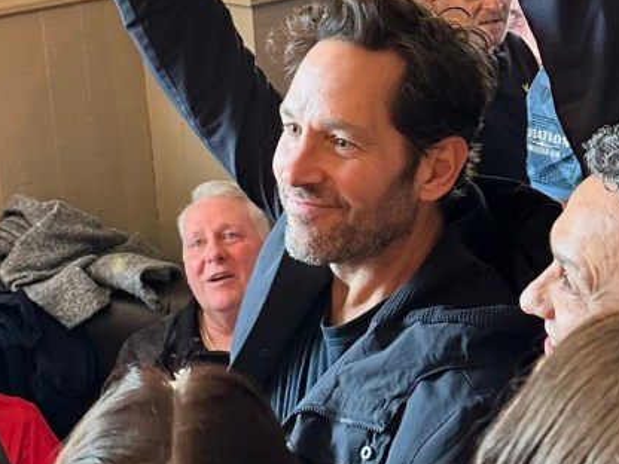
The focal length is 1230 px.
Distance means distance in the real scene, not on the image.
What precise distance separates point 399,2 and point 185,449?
2.83 ft

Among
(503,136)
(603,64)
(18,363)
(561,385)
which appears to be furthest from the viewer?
(18,363)

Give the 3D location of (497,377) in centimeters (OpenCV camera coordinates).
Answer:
(19, 14, 123)

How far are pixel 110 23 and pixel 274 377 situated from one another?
5.55ft

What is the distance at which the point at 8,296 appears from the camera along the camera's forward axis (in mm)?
2656

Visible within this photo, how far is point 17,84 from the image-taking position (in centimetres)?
286

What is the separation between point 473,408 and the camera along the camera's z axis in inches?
47.0

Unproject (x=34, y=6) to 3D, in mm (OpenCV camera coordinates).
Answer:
(-645, -529, 2844)

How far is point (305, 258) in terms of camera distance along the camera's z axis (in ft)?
4.71

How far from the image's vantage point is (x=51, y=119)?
294cm

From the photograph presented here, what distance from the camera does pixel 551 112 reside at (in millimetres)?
2102

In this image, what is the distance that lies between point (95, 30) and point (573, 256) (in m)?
2.02

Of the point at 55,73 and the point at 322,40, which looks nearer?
the point at 322,40

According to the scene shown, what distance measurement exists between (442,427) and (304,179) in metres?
0.38

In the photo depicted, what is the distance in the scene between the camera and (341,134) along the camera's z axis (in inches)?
57.0

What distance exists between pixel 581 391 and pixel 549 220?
785 mm

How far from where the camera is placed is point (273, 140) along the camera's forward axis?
1774 mm

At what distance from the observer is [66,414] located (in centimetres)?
267

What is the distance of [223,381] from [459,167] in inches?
28.4

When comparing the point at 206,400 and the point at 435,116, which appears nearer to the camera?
the point at 206,400

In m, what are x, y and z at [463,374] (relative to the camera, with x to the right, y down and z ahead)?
(0.15, 0.14, 1.23)

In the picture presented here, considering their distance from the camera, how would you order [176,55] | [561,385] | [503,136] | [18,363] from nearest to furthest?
[561,385] < [176,55] < [503,136] < [18,363]

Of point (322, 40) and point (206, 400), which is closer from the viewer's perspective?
point (206, 400)
